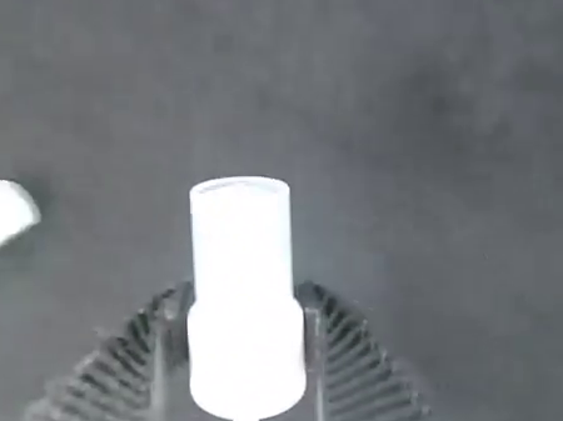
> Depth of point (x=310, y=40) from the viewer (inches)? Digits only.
7.9
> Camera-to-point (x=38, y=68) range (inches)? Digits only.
7.8
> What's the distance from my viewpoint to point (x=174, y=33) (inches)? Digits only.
7.8
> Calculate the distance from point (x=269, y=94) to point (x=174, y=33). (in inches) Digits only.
1.5
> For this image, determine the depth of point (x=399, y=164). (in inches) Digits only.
8.2
